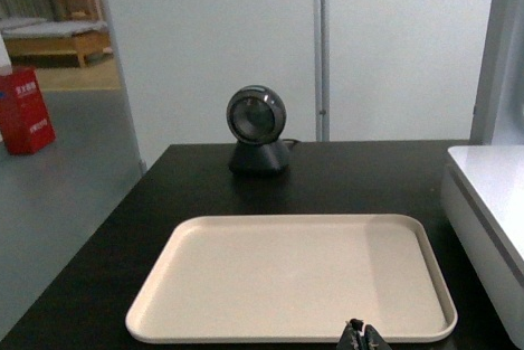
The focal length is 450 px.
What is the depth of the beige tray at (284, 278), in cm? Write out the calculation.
Physical size: about 30.4 cm
Edge pixels: (146, 279), (441, 278)
Apparent size = sqrt((441 - 146)^2 + (279 - 278)^2) = 295 px
Distance = focal length * physical size / apparent size = 450 * 30.4 / 295 = 46.4 cm
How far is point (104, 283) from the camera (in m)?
0.485
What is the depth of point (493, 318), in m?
0.417
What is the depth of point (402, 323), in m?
0.413
